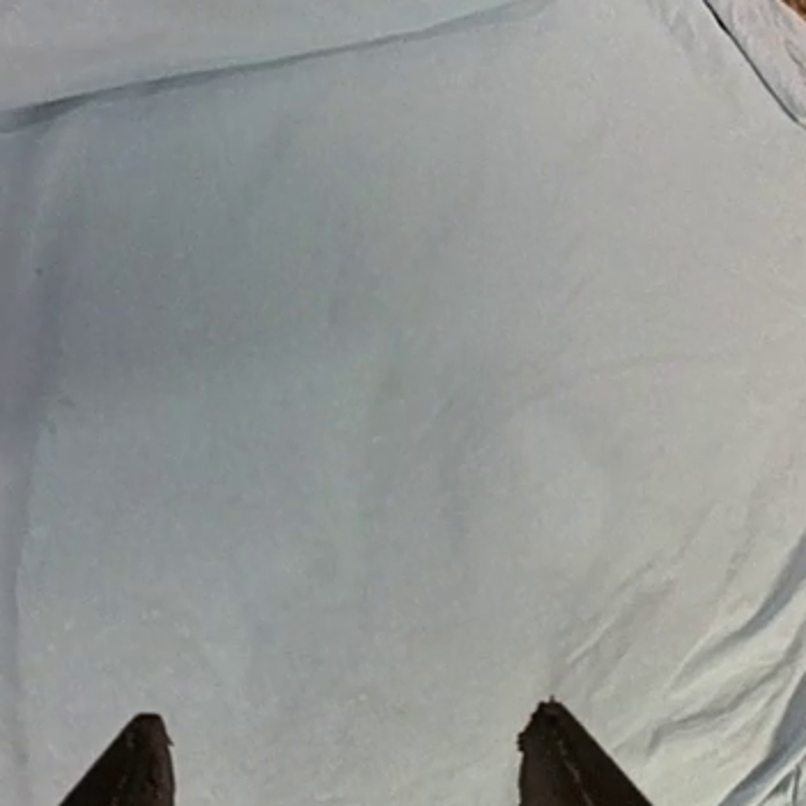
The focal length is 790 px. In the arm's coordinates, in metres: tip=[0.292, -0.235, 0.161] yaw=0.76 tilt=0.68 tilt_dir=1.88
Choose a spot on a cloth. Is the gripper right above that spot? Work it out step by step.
Cloth: at (329, 359)
Where the gripper would land: (193, 593)
Offset right in the picture ≈ 0.044 m
Offset up in the picture ≈ 0.073 m
Picture right, in the arm's axes = (cos(yaw), sin(yaw)) = (cos(0.76), sin(0.76)) = (0.725, 0.689)
Picture up, in the arm's axes = (-sin(yaw), cos(yaw)) = (-0.689, 0.725)
Move = offset right · picture right + offset up · picture up = 0.044 · (0.725, 0.689) + 0.073 · (-0.689, 0.725) = (-0.018, 0.083) m
Target = tip + move = (0.292, -0.235) + (-0.018, 0.083) = (0.274, -0.152) m
Length of the move = √((-0.018)² + 0.083²) = 0.085 m
Lined up (within 0.02 m)? 0.085 ≥ 0.02, so no
